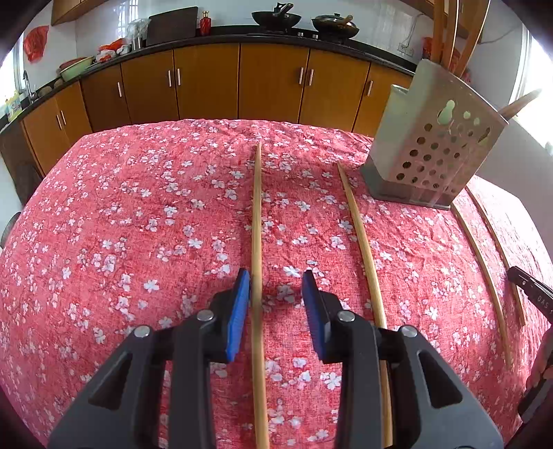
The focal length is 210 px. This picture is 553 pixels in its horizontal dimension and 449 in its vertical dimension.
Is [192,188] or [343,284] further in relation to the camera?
[192,188]

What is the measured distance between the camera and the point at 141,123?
109.4 cm

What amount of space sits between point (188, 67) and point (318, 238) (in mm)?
1268

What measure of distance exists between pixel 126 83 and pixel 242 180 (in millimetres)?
1393

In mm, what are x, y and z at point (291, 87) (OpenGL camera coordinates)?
(90, 801, -1048)

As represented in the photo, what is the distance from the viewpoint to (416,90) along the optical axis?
11.1 cm

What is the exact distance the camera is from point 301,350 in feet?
0.34

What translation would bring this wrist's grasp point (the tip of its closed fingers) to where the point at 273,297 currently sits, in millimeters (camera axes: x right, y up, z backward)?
(-1, -9, 7)

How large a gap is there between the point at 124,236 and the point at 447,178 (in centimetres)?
31.0

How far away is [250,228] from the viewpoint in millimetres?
156

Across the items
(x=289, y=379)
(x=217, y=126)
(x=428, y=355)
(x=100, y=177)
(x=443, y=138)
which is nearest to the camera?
(x=428, y=355)

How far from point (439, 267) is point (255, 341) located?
0.549ft

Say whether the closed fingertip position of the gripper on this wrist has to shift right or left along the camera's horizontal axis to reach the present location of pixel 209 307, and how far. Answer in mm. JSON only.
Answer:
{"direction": "left", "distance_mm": 28}

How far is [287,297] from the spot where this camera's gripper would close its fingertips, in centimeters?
1.3

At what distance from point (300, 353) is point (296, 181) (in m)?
0.15

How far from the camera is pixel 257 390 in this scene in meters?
0.09

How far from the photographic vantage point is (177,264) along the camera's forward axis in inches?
5.12

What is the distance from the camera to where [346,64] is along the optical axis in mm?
918

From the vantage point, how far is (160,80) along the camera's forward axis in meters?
0.90

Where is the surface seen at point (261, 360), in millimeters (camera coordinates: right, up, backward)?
(-8, -73, -98)

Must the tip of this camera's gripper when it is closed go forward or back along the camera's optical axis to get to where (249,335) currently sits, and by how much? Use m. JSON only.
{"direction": "back", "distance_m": 0.023}

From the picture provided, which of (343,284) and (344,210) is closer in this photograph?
(343,284)

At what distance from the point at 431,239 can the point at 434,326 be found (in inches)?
3.60

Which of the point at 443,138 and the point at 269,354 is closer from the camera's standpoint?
the point at 269,354

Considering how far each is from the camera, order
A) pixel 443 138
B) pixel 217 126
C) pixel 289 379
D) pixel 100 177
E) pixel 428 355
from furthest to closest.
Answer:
pixel 217 126, pixel 100 177, pixel 443 138, pixel 289 379, pixel 428 355

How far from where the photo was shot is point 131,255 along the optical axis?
0.421 ft

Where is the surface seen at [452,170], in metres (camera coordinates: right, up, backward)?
(0.184, 0.058, -0.158)
